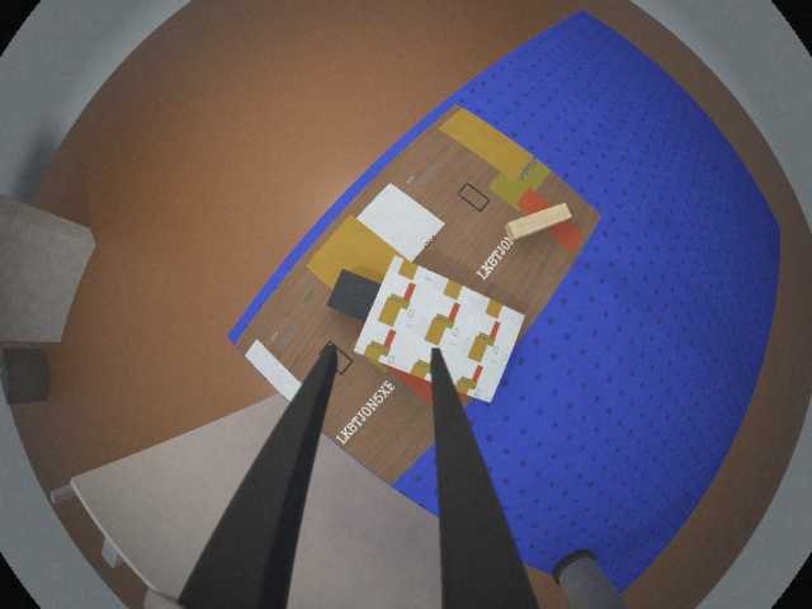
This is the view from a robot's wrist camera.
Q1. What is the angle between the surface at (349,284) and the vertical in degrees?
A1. 90 deg

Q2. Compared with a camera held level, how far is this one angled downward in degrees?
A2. 85 deg

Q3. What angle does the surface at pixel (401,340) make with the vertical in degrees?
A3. 80 deg

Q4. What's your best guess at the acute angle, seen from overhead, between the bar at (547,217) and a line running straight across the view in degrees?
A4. 22 deg

